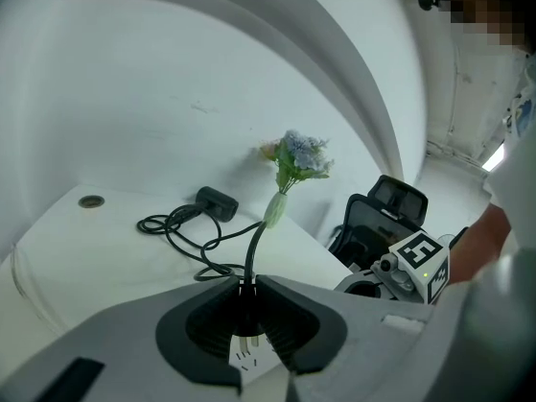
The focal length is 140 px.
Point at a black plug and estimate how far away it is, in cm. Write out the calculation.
Position in the image: (218, 203)
Opposite edges: (196, 194), (234, 213)
Apparent span = √((234 - 196)² + (213 - 194)²) = 42 px
True span ≈ 12.6 cm
Distance = focal length × true span / apparent span = 140 × 12.6 / 42 = 42.0 cm
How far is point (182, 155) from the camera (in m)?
0.41
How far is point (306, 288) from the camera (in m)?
0.08
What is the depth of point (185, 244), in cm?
28.7
